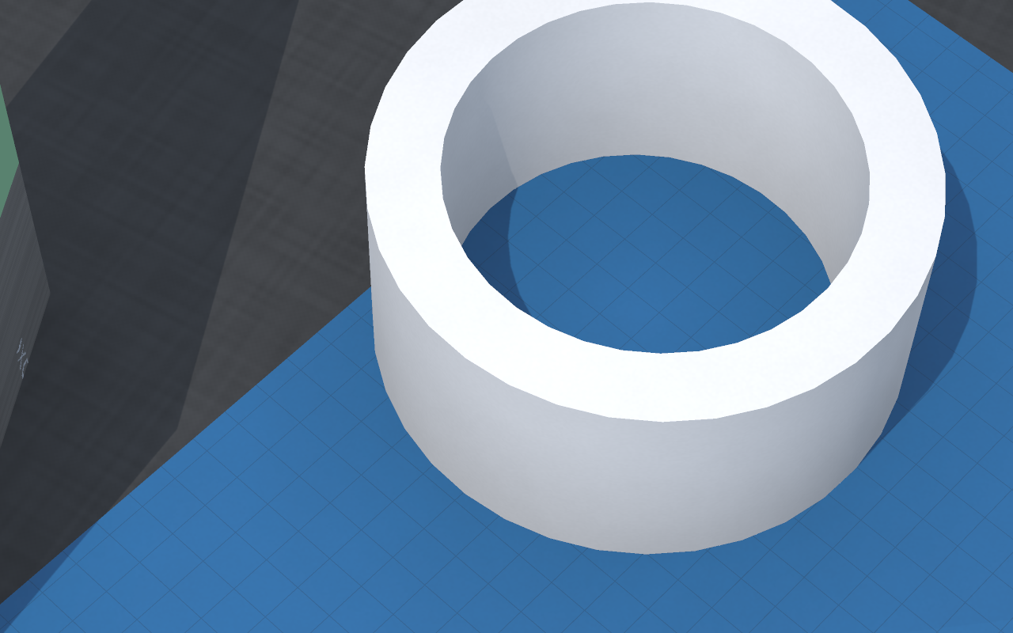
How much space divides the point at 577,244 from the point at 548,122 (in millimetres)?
25

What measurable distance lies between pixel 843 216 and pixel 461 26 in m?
0.080

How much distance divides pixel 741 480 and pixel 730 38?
86mm

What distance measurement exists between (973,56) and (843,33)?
0.067 m

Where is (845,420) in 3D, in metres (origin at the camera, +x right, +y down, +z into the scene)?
(0.060, 0.018, 0.472)

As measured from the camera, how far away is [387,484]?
1.622ft

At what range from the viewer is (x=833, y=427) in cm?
47.0

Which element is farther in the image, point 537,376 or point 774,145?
point 774,145

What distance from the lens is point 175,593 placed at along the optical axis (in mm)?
482

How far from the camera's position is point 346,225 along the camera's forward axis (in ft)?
1.725

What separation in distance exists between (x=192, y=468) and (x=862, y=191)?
0.435 ft

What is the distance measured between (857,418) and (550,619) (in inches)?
2.58

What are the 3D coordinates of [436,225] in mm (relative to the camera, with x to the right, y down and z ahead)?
(-12, -16, 467)

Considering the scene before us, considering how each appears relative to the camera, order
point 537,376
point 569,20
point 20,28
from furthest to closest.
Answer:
point 20,28 > point 569,20 > point 537,376

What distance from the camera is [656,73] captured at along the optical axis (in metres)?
0.512

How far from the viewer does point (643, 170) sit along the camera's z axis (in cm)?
53.3

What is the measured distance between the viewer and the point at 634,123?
0.526 meters

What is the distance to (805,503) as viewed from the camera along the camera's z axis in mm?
490

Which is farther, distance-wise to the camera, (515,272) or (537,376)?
(515,272)

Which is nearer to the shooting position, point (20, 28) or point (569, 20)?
point (569, 20)

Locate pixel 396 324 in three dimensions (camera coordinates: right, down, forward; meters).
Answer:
(-0.019, 0.001, 0.473)

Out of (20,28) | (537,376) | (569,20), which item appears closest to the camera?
(537,376)

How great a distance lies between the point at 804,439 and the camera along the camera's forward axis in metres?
0.466
